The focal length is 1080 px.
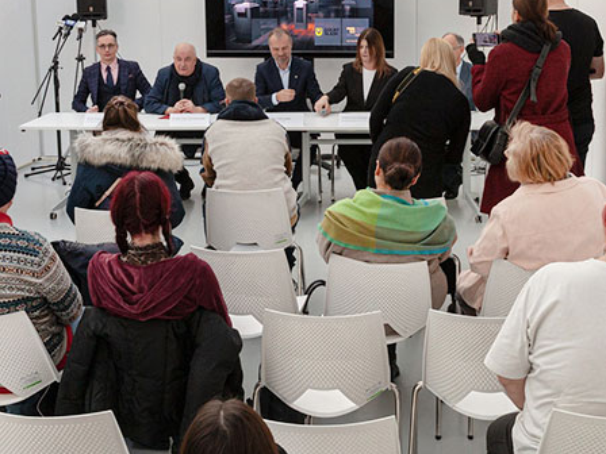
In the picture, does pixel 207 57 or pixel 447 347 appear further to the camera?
pixel 207 57

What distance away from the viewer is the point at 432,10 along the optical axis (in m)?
10.6

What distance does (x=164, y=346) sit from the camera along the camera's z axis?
3407 mm

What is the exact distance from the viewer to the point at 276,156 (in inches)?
235

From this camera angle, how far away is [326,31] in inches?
411

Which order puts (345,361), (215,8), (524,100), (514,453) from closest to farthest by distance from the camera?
1. (514,453)
2. (345,361)
3. (524,100)
4. (215,8)

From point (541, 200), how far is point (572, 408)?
55.9 inches

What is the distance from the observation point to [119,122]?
5428 millimetres

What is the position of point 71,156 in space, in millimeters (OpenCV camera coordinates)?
(-1759, -540, 8111)

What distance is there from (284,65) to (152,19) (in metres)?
2.57

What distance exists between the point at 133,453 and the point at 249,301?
792 millimetres

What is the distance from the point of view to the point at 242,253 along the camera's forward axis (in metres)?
4.25

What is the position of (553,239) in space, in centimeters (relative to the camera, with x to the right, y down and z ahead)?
(92, 5, 409)

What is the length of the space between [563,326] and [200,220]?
5.48 metres

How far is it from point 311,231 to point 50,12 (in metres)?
4.53

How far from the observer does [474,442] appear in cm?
428

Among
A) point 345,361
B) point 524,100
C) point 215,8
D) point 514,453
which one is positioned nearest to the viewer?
point 514,453

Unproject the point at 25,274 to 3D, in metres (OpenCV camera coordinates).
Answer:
(-0.95, 0.16, 3.63)

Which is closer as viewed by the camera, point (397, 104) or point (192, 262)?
point (192, 262)

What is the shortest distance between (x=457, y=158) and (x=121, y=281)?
3009 millimetres

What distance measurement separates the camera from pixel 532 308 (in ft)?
9.32

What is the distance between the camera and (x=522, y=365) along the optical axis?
2899 millimetres

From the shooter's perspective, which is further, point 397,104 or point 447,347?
point 397,104
